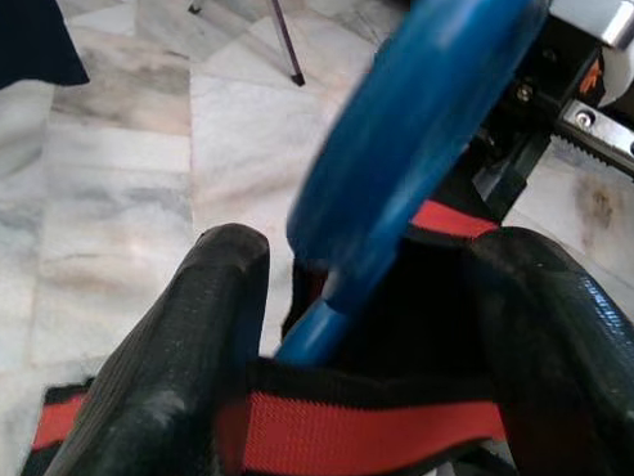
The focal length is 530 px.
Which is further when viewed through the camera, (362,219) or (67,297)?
(67,297)

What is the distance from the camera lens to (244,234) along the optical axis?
0.287ft

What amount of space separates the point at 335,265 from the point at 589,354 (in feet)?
0.139

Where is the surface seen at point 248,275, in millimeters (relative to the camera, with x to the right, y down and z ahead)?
(-10, 6, 79)

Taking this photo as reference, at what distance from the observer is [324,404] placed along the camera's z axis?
0.322 feet

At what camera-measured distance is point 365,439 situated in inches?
4.04

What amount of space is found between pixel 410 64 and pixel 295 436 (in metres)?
0.069

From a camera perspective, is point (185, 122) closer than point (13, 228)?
No

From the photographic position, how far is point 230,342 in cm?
6.7

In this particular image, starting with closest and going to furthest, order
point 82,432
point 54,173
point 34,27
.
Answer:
point 82,432, point 34,27, point 54,173

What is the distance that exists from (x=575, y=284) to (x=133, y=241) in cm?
100.7

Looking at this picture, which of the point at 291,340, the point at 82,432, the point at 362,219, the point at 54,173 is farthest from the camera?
the point at 54,173

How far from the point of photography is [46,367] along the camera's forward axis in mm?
859

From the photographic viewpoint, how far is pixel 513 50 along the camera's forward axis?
76 millimetres

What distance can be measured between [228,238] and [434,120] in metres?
0.038

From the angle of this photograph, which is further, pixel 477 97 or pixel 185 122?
pixel 185 122

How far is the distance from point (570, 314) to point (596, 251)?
130.7 cm

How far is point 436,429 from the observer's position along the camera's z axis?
10.9 cm

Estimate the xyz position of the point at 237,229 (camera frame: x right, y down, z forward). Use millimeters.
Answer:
(-13, -1, 88)

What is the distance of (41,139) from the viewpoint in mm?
1102

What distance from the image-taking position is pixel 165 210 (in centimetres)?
105.1

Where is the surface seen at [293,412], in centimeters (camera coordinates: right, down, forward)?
(-0.4, 3.2, 9.7)

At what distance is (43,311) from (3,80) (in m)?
0.427
